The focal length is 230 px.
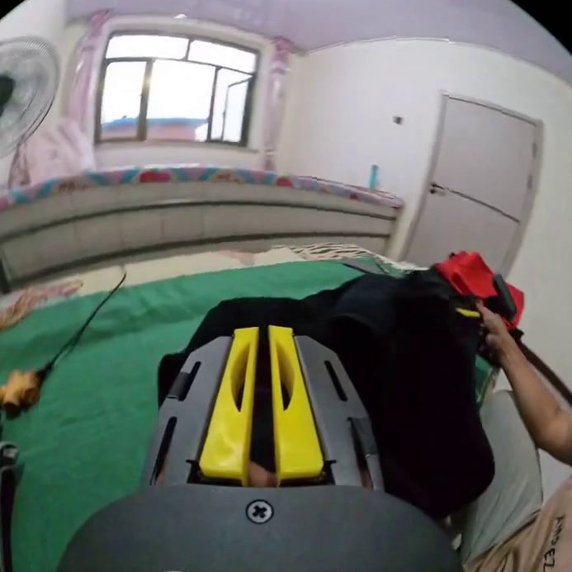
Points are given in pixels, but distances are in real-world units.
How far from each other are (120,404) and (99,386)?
0.075 m

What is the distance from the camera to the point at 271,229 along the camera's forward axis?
1852 millimetres

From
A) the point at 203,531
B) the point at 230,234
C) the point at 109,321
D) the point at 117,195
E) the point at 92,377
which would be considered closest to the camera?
the point at 203,531

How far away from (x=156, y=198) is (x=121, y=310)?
94.9 centimetres

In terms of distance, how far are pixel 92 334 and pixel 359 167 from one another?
3649mm

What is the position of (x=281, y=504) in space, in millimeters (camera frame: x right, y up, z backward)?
(0, -51, -38)

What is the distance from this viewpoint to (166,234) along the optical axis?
4.435ft

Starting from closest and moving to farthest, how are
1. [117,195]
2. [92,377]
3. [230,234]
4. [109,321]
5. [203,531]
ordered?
1. [203,531]
2. [92,377]
3. [109,321]
4. [117,195]
5. [230,234]

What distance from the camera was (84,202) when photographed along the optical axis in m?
0.959

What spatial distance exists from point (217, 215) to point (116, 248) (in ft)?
2.238

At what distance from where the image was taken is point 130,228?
3.898ft

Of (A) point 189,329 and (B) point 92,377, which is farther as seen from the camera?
(A) point 189,329

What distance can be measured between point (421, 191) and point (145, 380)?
10.966ft

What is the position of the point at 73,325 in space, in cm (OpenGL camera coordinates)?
(-56.8, -7.5, -45.2)

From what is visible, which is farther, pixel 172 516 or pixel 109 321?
pixel 109 321

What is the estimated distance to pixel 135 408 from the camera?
32.1 centimetres

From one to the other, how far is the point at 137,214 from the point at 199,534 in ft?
4.971

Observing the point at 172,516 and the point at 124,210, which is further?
the point at 124,210

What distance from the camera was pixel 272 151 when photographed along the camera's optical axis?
3.883m

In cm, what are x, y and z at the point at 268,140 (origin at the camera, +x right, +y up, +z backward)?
(-25.5, 260.2, -378.4)

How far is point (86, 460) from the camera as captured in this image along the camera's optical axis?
0.205 meters

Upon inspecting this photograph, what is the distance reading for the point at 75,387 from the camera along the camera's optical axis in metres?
0.317

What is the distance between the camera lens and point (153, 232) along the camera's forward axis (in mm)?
1293
